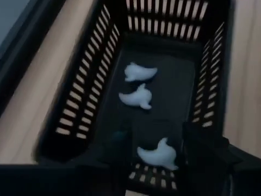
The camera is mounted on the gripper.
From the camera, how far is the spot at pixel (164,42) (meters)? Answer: 0.183
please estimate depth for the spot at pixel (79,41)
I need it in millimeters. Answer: 142
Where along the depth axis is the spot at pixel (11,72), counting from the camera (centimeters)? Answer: 19.2
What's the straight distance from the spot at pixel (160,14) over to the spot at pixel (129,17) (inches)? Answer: 1.3
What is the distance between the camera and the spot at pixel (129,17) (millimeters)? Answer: 182
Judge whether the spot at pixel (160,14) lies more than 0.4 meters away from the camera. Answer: no
